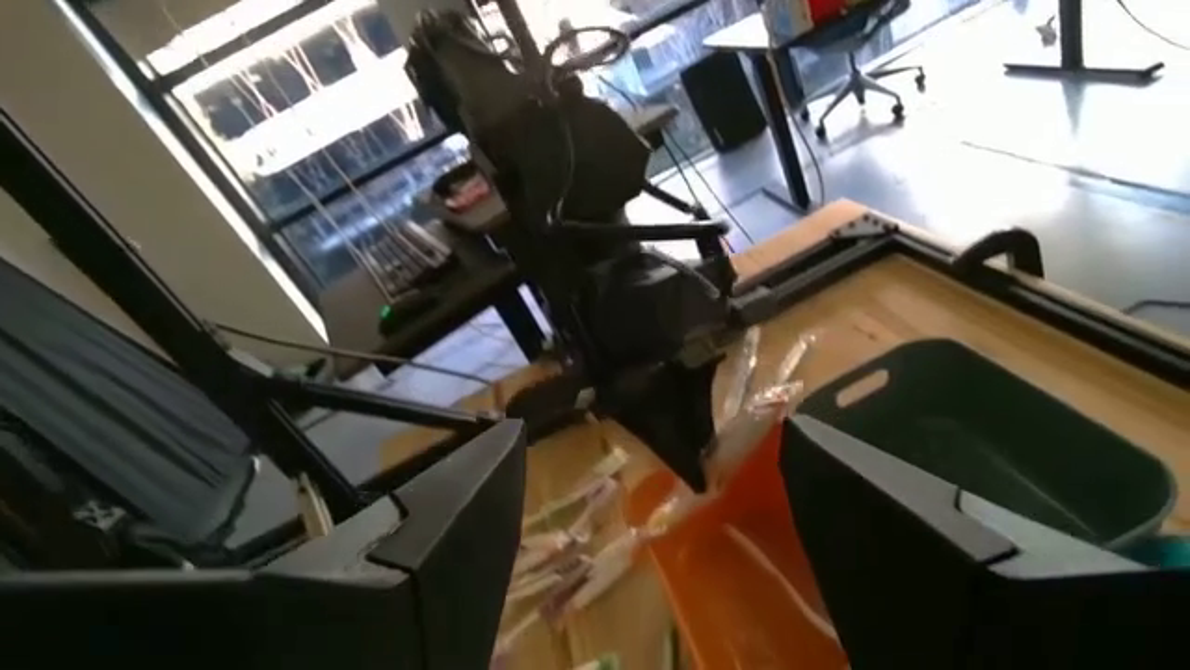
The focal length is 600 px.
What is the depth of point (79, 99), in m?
2.80
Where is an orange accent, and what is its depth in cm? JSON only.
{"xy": [746, 626], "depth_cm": 42.4}
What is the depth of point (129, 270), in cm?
54.2
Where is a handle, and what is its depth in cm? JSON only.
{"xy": [1010, 242], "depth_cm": 59.7}
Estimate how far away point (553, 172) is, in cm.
31.1
